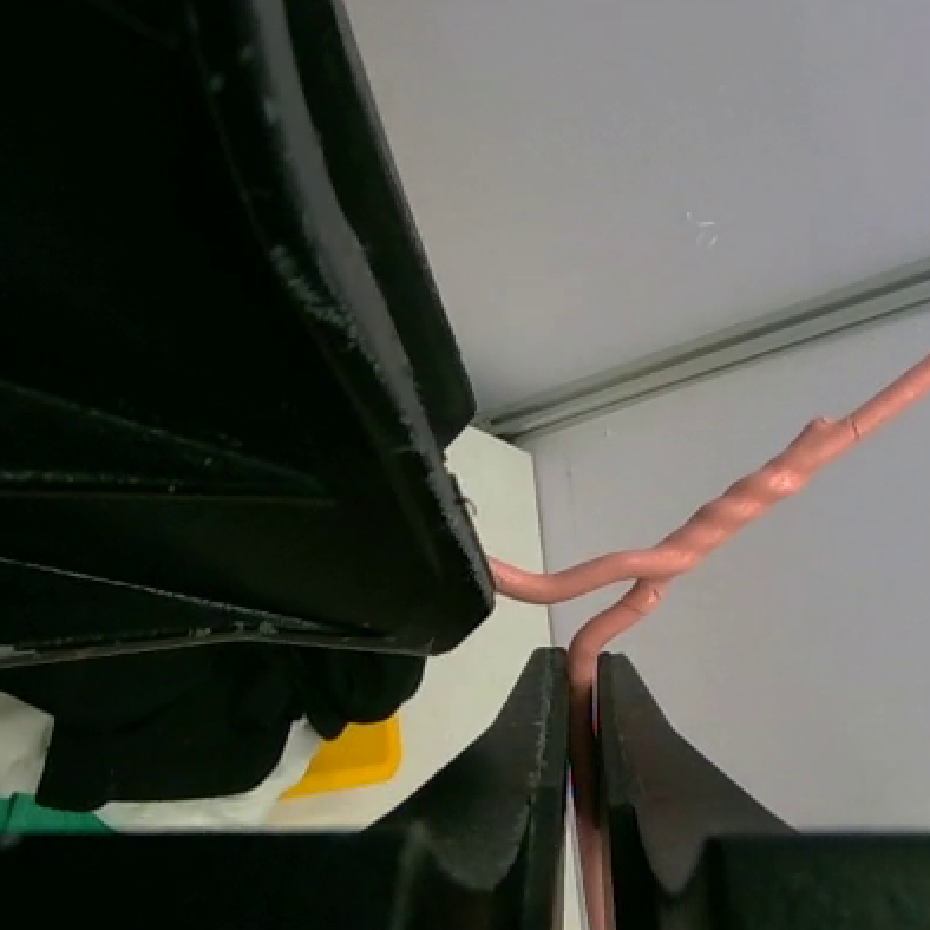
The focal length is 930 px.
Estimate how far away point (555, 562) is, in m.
0.905
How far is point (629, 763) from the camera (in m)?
0.093
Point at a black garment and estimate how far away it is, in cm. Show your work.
Pixel: (182, 723)
Endpoints: (53, 739), (405, 699)
Span in the image = sqrt((405 - 53)**2 + (739 - 699)**2) = 354 px
True span ~ 13.9 cm
Distance from the camera = focal length * true span / span in the image = 930 * 13.9 / 354 = 36.5 cm
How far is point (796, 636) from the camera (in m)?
0.769
